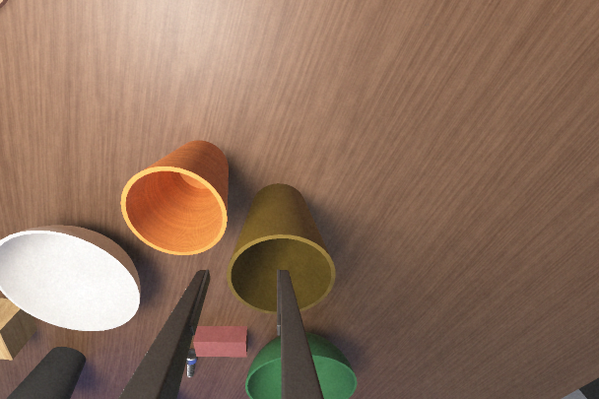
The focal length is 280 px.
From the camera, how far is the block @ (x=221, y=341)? Approximately 0.366m
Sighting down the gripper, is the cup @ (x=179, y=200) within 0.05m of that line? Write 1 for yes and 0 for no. 0
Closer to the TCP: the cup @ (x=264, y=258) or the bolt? The cup
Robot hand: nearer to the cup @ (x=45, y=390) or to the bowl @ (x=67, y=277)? The bowl
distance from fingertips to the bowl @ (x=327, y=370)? Approximately 0.331m
